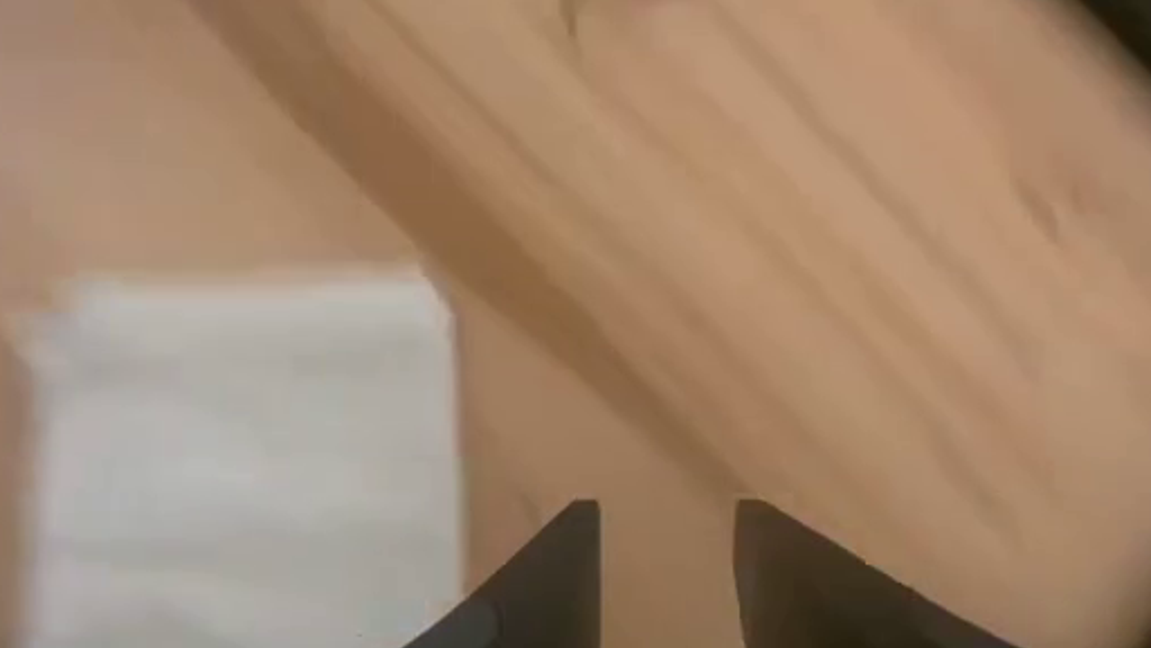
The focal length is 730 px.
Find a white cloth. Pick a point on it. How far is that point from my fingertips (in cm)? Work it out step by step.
Where the fingertips would meet: at (678, 522), depth ≈ 10.9 cm
White cloth: at (246, 507), depth ≈ 20.8 cm
Ahead = object depth − fingertip depth = 20.8 − 10.9 = 9.9 cm
Right of the fingertips ≈ -11.4 cm
Down from the fingertips ≈ 1.3 cm
Total distance = √(ahead² + right² + down²) = √(9.9² + (-11.4)² + 1.3²) = 15.2 cm
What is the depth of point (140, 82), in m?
0.231
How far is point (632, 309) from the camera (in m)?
0.248
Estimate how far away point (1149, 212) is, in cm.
29.4
